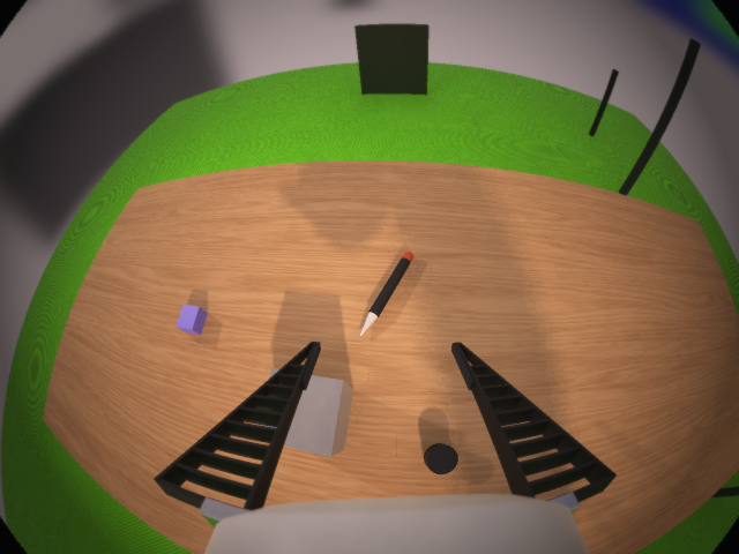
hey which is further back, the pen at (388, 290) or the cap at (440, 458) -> The pen
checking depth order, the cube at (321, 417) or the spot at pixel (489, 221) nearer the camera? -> The cube at (321, 417)
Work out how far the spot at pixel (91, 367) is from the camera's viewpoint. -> About 231 millimetres
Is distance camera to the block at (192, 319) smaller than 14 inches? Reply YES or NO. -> YES
